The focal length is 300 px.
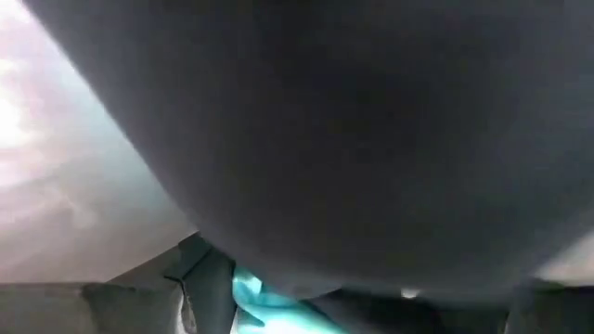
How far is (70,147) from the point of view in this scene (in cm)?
8.8

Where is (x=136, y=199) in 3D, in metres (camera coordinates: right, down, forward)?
(-0.056, 0.010, 0.102)

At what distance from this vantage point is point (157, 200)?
10.8 cm

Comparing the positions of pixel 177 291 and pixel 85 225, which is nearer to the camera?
pixel 177 291

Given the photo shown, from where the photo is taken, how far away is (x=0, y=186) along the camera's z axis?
0.255 ft

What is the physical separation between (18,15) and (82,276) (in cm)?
7.5

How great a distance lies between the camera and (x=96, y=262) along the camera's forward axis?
0.093 meters

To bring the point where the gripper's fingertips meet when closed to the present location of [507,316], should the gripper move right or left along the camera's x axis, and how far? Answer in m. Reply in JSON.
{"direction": "right", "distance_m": 0.032}

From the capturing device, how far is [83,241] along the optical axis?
0.091m

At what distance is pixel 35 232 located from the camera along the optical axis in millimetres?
83

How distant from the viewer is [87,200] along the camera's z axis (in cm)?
9.1

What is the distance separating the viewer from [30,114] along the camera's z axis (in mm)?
82

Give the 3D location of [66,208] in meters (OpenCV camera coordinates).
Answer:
(-0.069, 0.011, 0.088)

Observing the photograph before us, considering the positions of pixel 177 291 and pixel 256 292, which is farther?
pixel 256 292

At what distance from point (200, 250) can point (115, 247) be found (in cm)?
4.3

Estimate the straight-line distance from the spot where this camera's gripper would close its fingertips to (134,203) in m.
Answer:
0.067

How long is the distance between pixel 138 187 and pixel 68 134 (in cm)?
2.6

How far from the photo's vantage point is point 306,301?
98mm

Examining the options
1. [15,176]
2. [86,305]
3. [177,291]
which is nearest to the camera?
[86,305]

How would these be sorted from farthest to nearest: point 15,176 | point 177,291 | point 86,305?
1. point 15,176
2. point 177,291
3. point 86,305

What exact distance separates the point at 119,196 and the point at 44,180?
0.065 feet

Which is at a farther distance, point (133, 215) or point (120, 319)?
point (133, 215)

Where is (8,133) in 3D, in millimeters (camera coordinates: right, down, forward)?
(-77, -10, 79)

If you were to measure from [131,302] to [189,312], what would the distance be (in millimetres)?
20

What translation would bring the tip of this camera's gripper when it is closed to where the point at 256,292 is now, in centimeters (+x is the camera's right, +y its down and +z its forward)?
(-2.4, 2.0, -1.4)
